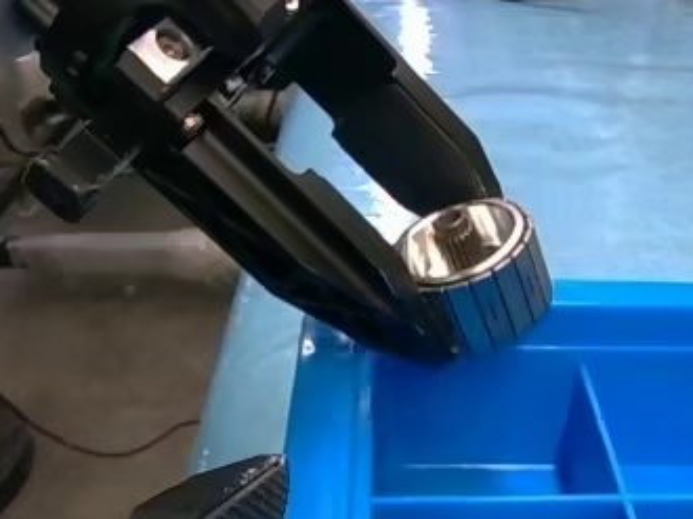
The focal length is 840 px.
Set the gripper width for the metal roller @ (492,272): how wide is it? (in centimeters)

About 2.8 centimetres

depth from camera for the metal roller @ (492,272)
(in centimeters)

About 18.1 centimetres

